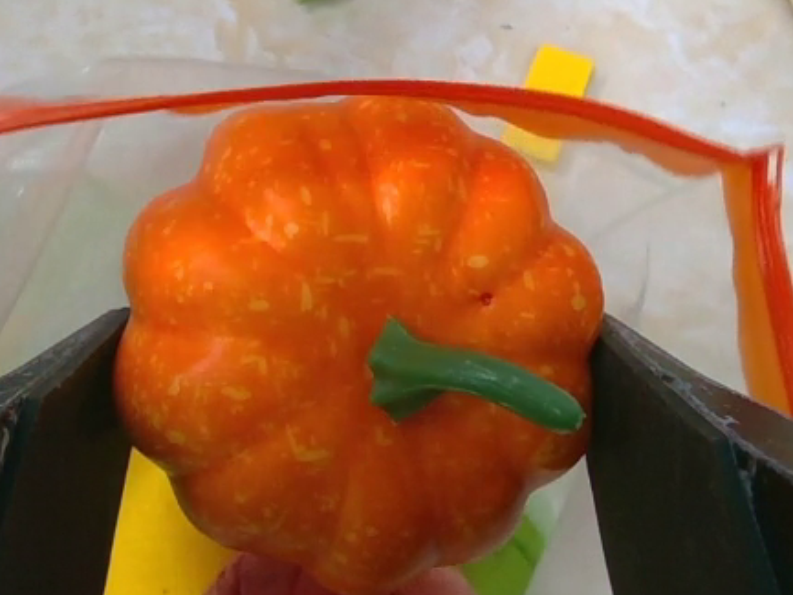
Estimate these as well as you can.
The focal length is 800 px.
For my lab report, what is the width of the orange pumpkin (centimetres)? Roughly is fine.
7 cm
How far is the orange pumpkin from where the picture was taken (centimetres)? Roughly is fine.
11 cm
